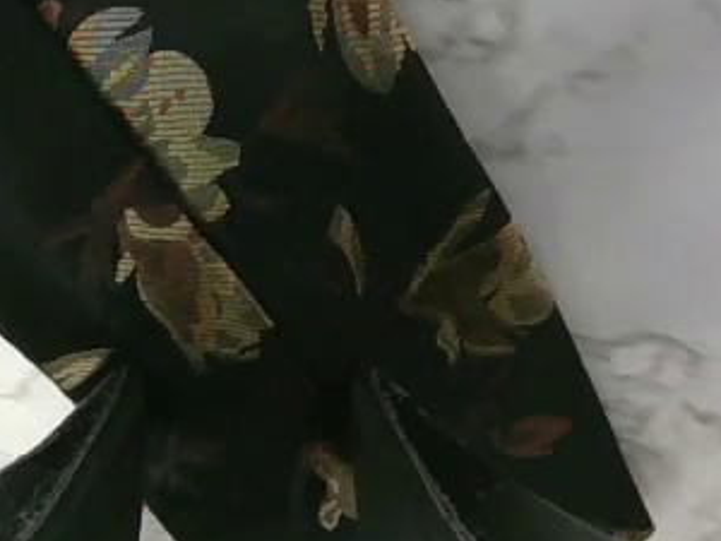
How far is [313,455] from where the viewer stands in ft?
0.516

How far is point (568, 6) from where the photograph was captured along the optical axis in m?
0.120

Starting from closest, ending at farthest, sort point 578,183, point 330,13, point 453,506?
point 453,506
point 330,13
point 578,183

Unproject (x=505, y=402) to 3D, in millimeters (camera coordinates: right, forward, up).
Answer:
(23, 156, -21)

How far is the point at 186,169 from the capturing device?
0.124 metres

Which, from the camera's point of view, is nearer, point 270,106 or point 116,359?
point 270,106

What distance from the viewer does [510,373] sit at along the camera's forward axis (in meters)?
0.153

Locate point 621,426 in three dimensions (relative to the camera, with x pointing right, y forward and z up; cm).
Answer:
(4.5, 16.8, -2.7)

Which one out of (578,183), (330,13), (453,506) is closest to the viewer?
(453,506)

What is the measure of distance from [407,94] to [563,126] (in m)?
0.023

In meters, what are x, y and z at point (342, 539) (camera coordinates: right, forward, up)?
(-0.004, 0.170, -0.048)

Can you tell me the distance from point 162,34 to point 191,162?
0.018 meters

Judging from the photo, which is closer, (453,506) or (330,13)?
(453,506)

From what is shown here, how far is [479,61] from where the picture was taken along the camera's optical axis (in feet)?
0.403

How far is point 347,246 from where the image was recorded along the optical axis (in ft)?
0.441

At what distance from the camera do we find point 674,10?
12.2cm

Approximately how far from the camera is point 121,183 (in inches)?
4.87

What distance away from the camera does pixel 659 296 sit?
0.151 m

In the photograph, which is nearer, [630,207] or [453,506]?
[453,506]

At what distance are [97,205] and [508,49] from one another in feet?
0.189

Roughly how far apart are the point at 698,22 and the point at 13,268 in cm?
9.7

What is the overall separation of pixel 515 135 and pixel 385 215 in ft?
0.067

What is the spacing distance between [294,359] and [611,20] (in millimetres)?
66
